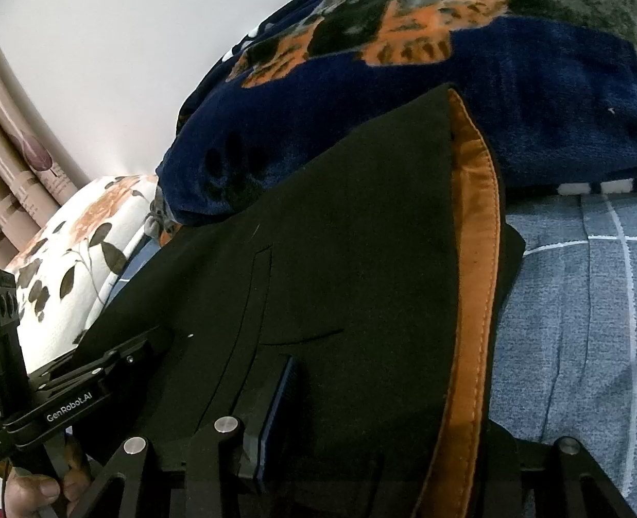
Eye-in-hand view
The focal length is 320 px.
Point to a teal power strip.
teal power strip not found
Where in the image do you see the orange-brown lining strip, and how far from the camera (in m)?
(481, 268), 0.078 metres
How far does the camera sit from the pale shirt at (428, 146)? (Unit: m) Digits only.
not found
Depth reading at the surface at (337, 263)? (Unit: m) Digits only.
0.120
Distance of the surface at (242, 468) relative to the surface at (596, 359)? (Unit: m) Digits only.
0.119
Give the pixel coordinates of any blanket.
(558, 88)
